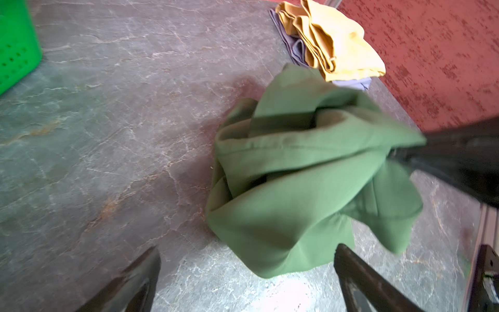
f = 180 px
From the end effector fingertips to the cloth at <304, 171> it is 56 mm.
